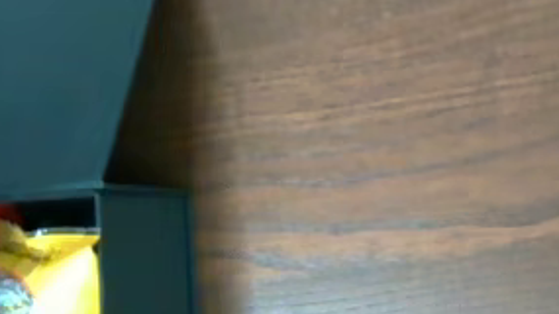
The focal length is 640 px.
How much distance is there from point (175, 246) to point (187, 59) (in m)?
0.106

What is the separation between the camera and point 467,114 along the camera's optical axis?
0.322 metres

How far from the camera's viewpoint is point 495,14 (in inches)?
12.60

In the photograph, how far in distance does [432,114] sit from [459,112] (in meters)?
0.015

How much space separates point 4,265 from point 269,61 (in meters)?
0.164

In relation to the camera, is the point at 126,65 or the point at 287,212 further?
the point at 287,212

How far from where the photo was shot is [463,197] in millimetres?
320

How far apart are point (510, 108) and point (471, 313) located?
0.107 m

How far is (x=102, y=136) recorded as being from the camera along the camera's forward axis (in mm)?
302

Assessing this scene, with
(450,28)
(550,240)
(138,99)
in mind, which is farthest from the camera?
(138,99)

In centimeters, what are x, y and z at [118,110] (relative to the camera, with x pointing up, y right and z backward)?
(2.1, -7.0, -30.7)

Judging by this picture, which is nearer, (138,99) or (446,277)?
(446,277)

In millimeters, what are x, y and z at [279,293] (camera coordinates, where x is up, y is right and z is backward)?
(-74, 2, -351)

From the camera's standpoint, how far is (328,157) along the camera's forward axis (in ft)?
1.136

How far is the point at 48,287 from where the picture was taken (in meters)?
0.300

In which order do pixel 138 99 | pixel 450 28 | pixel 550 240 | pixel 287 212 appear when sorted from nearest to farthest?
pixel 550 240 → pixel 450 28 → pixel 287 212 → pixel 138 99

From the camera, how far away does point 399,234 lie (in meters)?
0.330

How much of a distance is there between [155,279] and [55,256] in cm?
4.9

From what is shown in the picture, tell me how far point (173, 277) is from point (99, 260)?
6.1 centimetres

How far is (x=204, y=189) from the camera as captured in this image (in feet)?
1.213

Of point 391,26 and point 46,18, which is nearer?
point 391,26

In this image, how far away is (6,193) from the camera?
1.011 ft

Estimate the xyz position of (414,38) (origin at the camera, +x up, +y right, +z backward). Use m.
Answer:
(0.064, 0.073, -0.334)
